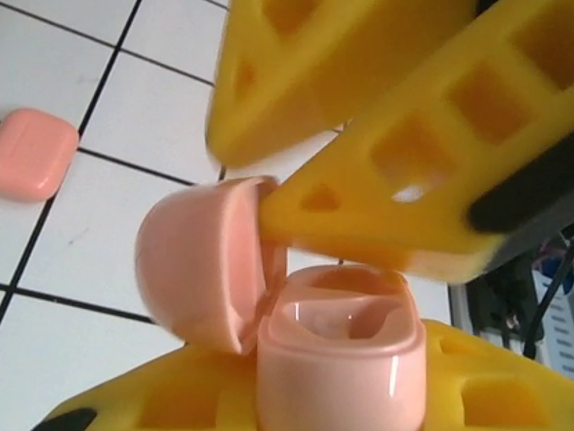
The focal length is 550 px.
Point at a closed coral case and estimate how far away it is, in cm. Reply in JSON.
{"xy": [24, 154], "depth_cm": 31.7}
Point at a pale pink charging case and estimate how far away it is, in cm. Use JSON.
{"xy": [340, 369], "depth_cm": 5.7}
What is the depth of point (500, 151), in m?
0.069
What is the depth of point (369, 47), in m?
0.091
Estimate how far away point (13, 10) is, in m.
0.393
